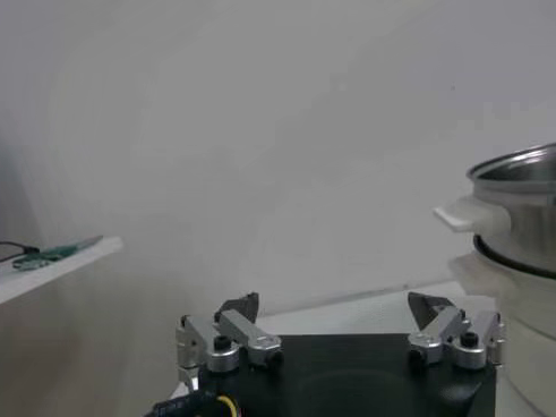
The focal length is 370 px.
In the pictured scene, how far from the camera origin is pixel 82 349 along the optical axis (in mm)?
783

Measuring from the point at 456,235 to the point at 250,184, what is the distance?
371mm

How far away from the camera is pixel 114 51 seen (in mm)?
671

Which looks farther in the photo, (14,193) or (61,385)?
(61,385)

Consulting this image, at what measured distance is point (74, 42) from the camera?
2.235 feet

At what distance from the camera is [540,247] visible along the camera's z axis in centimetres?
26.0

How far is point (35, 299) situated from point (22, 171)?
253mm

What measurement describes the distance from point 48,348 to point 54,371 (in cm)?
5.0

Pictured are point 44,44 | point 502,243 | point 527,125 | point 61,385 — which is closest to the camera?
point 502,243

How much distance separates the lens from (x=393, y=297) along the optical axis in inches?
24.80

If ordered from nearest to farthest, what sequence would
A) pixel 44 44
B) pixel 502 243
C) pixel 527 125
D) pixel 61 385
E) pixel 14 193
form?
pixel 502 243
pixel 527 125
pixel 44 44
pixel 14 193
pixel 61 385

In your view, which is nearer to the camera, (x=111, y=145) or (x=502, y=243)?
(x=502, y=243)

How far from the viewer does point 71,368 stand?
795mm

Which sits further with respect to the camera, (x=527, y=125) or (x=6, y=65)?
(x=6, y=65)

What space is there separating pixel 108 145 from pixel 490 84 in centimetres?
66.6

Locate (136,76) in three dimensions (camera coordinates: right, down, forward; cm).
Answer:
(-24.3, -22.8, 67.1)

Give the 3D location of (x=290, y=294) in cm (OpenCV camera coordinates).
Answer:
(2.5, 15.8, 68.8)

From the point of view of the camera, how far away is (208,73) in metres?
0.647

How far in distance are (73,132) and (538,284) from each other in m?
0.746

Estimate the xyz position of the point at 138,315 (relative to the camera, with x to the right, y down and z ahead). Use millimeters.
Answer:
(-268, 208, 748)

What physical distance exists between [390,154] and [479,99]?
16.7 cm

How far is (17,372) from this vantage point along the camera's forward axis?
2.681 feet

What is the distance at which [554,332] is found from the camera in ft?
0.875
